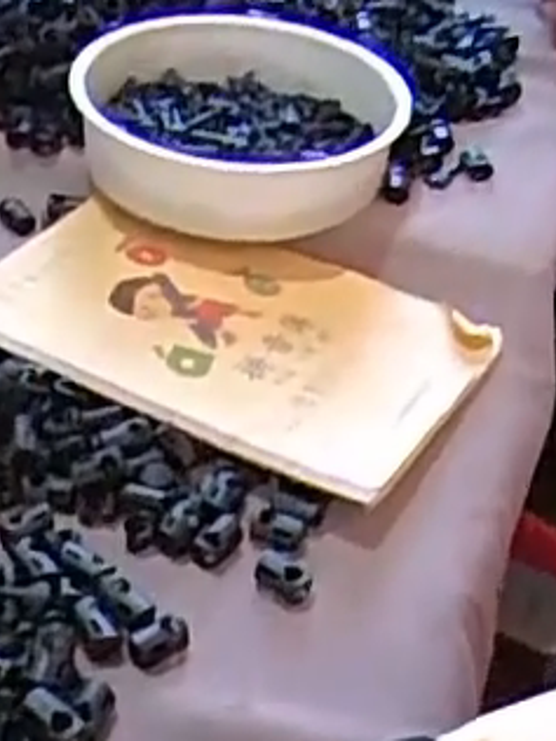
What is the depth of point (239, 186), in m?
0.644
